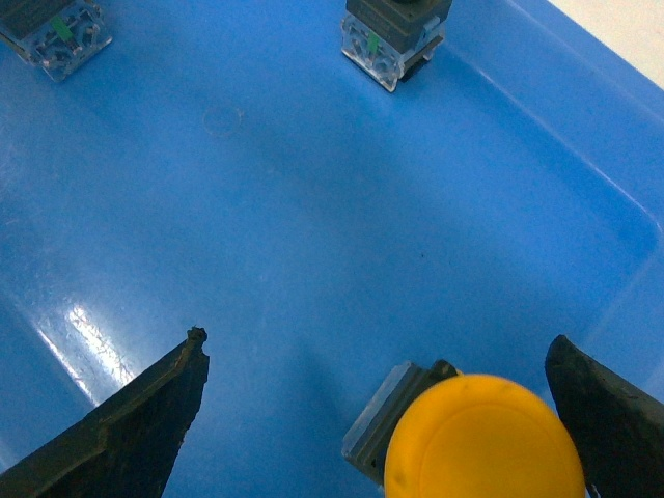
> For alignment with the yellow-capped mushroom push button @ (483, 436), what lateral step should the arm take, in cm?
Right 1.8 centimetres
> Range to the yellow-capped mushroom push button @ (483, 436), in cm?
7.5 centimetres
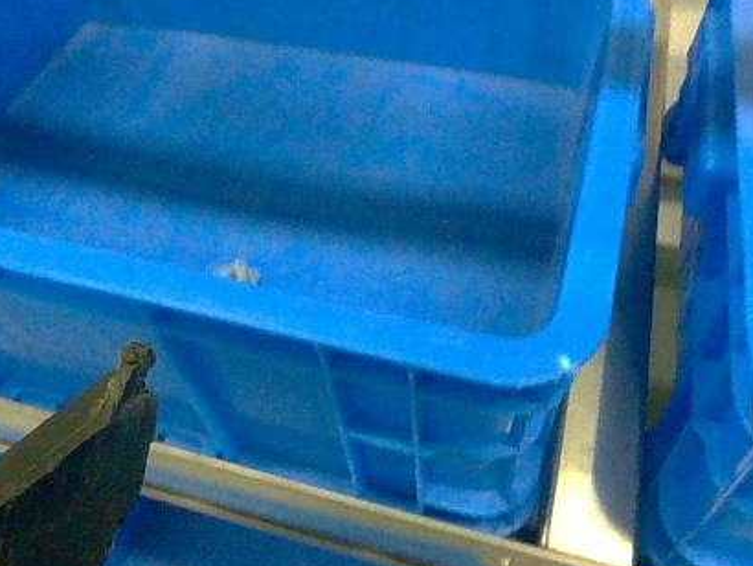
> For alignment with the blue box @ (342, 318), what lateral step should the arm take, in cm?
Left 2.3 centimetres
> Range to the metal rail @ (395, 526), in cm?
31.8 centimetres
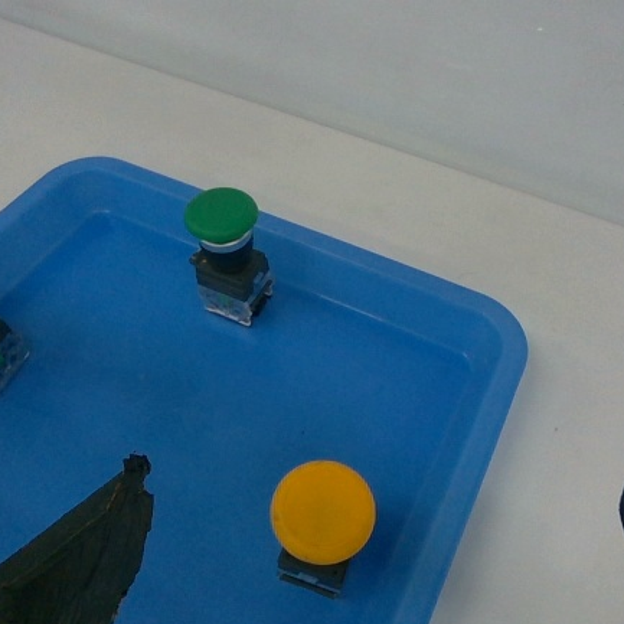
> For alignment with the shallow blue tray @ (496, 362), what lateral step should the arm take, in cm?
Right 7.4 centimetres
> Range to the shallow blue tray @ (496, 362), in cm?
29.6 centimetres
